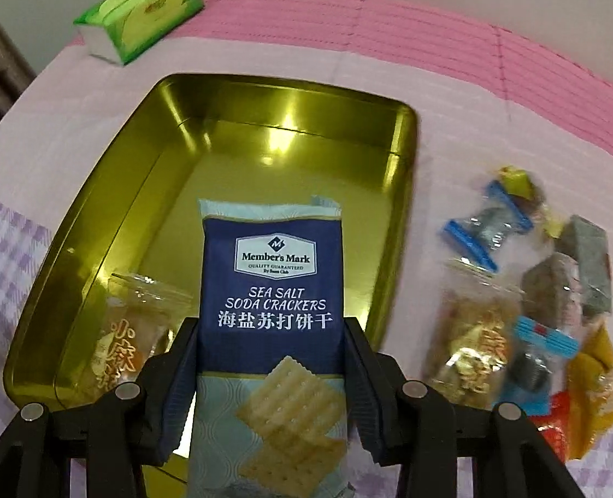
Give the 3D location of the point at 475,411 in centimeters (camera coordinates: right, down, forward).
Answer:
(4.6, 4.3, 7.5)

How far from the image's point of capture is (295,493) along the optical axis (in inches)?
3.43

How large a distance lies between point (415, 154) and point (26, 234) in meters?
0.292

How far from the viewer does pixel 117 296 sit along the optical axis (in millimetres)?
170

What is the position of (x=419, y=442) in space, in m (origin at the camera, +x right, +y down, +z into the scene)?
(0.026, 0.042, 0.062)

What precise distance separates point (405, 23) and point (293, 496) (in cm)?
39.1

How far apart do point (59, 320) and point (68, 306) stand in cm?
1.1

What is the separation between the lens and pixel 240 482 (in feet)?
0.285

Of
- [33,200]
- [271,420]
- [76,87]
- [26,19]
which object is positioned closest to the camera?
[271,420]

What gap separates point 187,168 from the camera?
0.222 meters

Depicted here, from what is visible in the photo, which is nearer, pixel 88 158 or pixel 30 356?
pixel 30 356

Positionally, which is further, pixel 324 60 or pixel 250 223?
pixel 324 60

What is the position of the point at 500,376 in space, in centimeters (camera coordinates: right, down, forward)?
(10.0, 6.5, 14.3)

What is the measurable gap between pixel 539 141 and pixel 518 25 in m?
0.186

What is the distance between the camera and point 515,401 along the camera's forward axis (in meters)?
0.141

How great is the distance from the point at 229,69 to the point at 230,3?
154 mm

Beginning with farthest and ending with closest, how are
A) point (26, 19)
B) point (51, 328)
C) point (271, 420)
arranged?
point (26, 19), point (51, 328), point (271, 420)

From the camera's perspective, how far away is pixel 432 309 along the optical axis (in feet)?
0.586

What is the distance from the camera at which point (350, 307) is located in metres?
0.180

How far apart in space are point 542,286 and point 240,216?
170 mm

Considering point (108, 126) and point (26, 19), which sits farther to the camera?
point (26, 19)

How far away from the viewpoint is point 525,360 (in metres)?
0.140

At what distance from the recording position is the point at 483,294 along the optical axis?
0.554 feet
